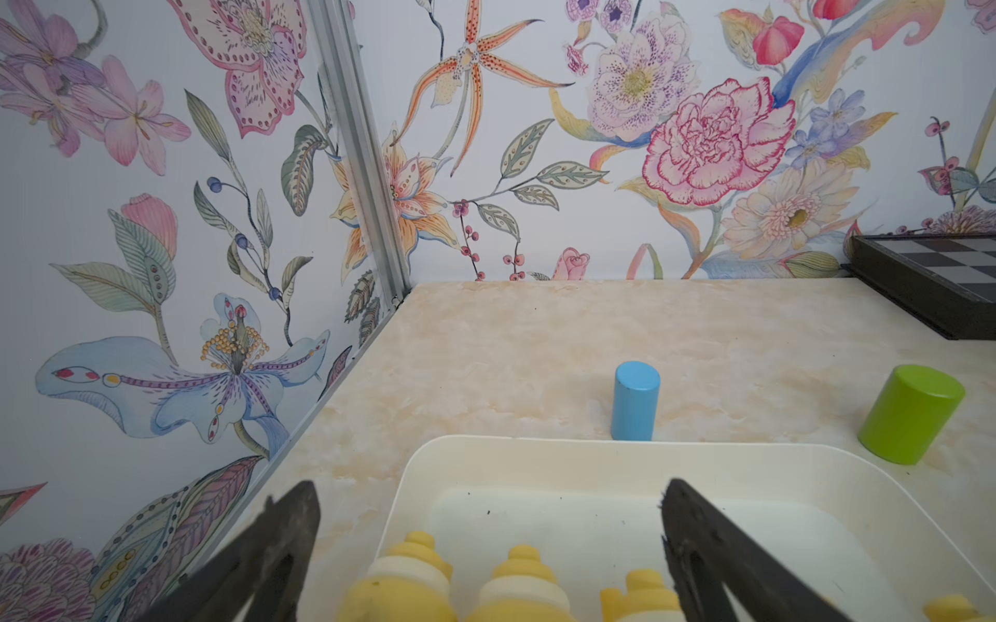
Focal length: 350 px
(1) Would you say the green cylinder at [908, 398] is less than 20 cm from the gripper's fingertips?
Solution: no
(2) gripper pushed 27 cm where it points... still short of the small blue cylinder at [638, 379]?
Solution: no
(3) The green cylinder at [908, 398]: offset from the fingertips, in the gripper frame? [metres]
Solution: right: 0.262 m; down: 0.062 m; forward: 0.109 m
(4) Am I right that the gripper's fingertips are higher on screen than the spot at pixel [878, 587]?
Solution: yes
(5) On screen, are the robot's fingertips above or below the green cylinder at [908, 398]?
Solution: below
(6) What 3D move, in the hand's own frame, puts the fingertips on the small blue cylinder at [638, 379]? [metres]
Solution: right: 0.102 m; down: 0.067 m; forward: 0.134 m
